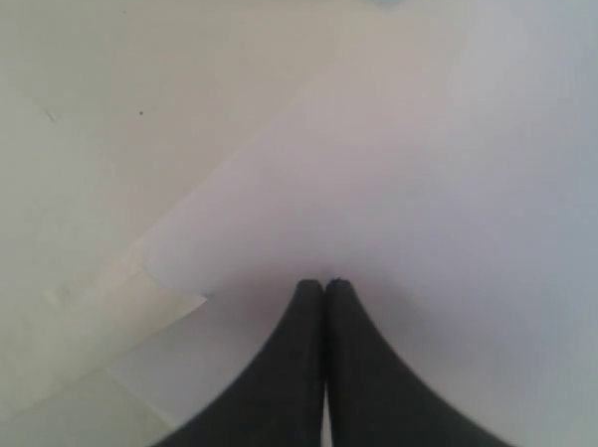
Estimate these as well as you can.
### I need to line up with the paper seen at (447, 170). How far sideways, in m? Answer in JSON. Count left as positive.
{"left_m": -0.042}

### How far must the jaws travel forward to reach the level of the paper seen at (447, 170), in m? Answer in JSON.
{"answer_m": 0.054}

### Up or down in my own frame, to aim at the paper seen at (447, 170)? Answer in JSON.
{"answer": "up"}

